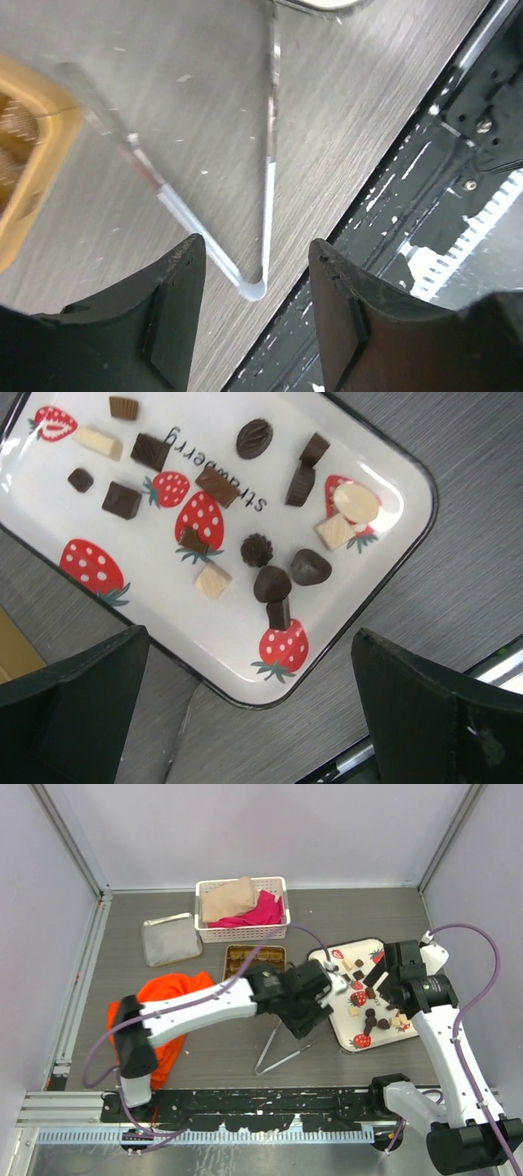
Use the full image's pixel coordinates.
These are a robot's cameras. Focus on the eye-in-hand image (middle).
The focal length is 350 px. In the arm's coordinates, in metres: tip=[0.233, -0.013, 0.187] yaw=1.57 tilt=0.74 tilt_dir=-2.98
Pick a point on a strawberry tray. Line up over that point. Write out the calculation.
Strawberry tray: at (165, 605)
Where the gripper would land: (277, 588)
Error right in the image ≈ -0.109 m
Error up in the image ≈ -0.019 m
Image right, in the arm's axes = (cos(yaw), sin(yaw)) = (cos(1.57), sin(1.57)) = (0.001, 1.000)
Image up, in the arm's axes = (-sin(yaw), cos(yaw)) = (-1.000, 0.001)
Move = error right × image right + error up × image up = -0.109 × (0.001, 1.000) + (-0.019) × (-1.000, 0.001) = (0.019, -0.109) m
Target = tip + move = (0.233, -0.013) + (0.019, -0.109) = (0.252, -0.122) m
Length of the move = √(0.019² + (-0.109)²) = 0.111 m
Lined up already (within 0.02 m)? 0.111 ≥ 0.02, so no
